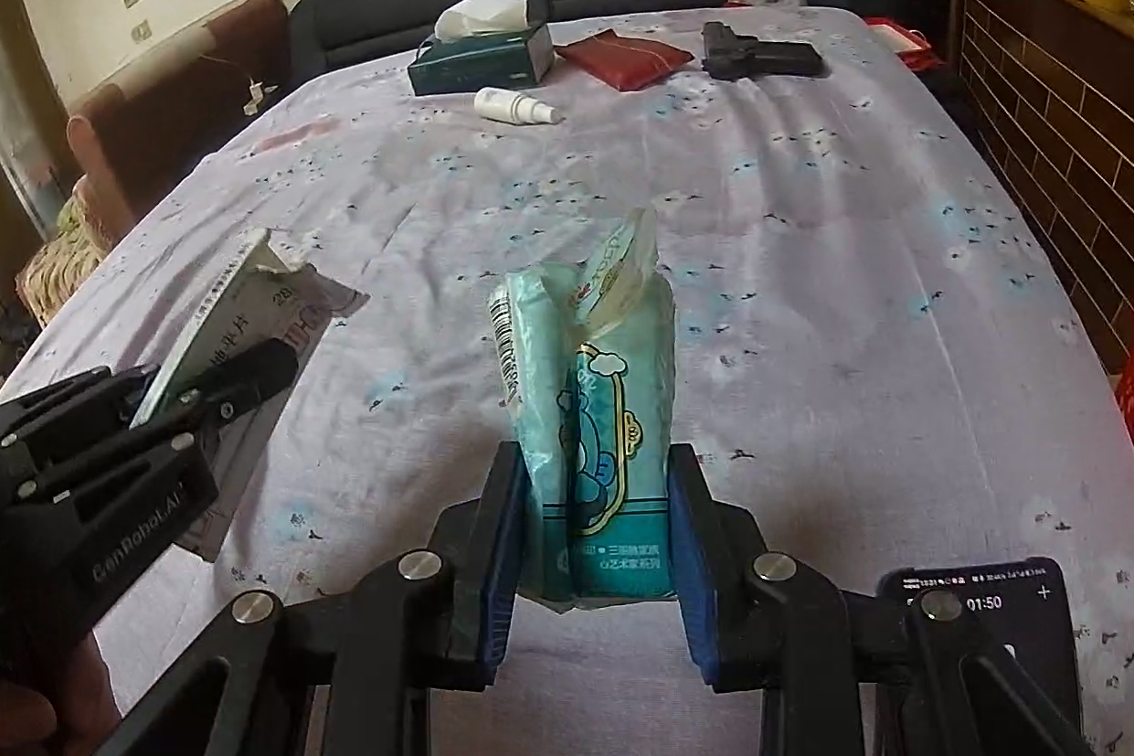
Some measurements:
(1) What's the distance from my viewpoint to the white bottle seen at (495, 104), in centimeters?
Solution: Approximately 48.0 centimeters.
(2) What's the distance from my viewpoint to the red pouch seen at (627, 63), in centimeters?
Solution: Approximately 51.3 centimeters.
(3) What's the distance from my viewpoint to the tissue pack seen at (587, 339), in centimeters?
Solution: Approximately 12.0 centimeters.
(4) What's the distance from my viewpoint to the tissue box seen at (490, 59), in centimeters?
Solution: Approximately 53.1 centimeters.
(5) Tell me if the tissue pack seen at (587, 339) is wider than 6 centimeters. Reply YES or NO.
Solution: NO.
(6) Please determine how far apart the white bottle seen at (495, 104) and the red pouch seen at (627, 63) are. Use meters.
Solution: Approximately 0.138 meters.
